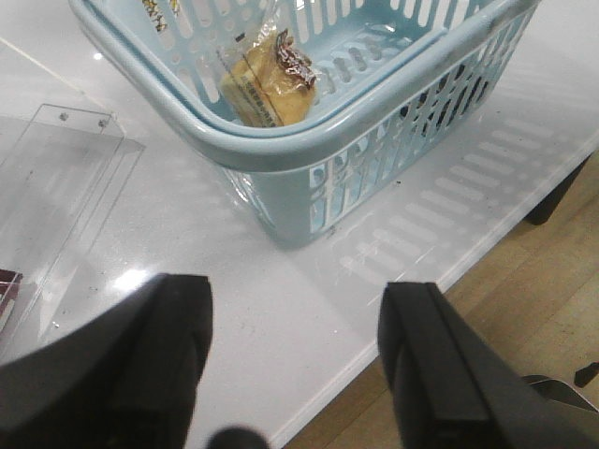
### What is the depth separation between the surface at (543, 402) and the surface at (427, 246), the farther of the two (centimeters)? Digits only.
30.4

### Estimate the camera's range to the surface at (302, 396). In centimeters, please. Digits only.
33.0

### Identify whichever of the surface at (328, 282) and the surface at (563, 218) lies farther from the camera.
surface at (563, 218)

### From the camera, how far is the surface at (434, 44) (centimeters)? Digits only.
23.6

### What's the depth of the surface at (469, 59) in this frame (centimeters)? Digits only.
31.2

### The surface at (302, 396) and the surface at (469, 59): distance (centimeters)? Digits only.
26.1

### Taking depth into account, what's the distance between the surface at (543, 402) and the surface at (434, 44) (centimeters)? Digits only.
20.0

